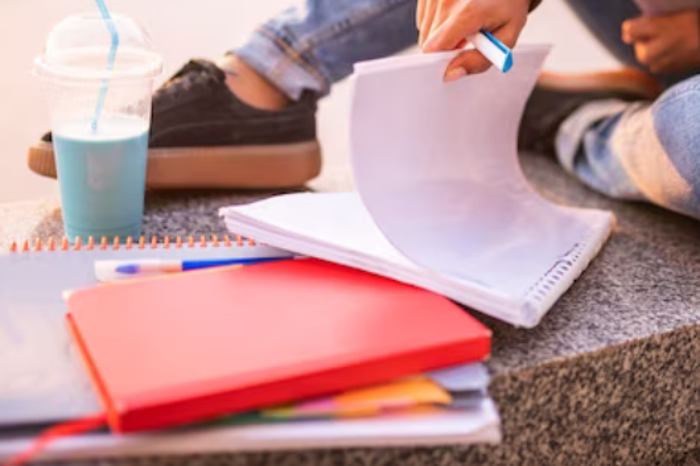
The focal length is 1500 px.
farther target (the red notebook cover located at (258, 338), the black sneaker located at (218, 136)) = black sneaker
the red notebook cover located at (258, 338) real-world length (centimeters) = 24.8
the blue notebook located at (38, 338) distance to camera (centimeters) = 94.3
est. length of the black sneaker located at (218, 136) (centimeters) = 22.8
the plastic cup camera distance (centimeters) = 112.1
